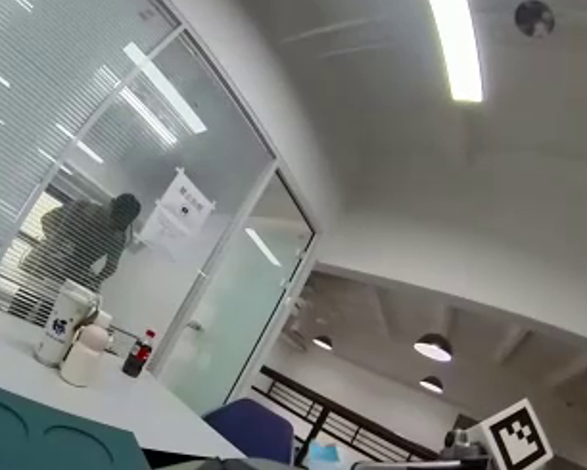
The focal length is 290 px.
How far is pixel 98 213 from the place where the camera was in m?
1.189

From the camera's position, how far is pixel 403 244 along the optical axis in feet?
9.027

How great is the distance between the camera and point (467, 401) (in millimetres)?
4185

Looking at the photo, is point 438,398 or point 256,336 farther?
point 438,398

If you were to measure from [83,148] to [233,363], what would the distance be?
186.5cm

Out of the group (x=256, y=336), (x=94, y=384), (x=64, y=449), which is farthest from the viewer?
(x=256, y=336)

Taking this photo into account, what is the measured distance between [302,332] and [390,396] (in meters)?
1.957

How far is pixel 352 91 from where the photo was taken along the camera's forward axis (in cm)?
274.1

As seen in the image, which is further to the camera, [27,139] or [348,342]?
[348,342]

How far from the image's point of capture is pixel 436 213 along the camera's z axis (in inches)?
110.93

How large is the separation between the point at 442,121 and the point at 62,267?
10.186ft

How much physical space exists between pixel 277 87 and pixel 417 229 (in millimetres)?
1717

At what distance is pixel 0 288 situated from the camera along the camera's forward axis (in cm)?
80.4

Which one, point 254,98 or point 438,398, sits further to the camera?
point 438,398

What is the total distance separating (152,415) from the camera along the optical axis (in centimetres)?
52.0

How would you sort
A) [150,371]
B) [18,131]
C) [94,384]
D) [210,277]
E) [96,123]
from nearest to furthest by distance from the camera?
1. [94,384]
2. [18,131]
3. [96,123]
4. [150,371]
5. [210,277]

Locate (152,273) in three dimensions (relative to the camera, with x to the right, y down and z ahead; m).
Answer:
(-0.771, 0.187, 1.467)

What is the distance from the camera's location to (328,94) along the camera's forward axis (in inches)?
105.83

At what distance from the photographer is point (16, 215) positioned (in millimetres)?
876

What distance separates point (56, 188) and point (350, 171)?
2752mm

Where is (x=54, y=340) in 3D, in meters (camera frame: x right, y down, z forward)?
(-0.497, 0.199, 0.442)

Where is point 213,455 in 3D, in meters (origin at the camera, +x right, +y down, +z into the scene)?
(-0.151, 0.472, 0.485)

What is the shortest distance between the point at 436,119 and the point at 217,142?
2.021 metres
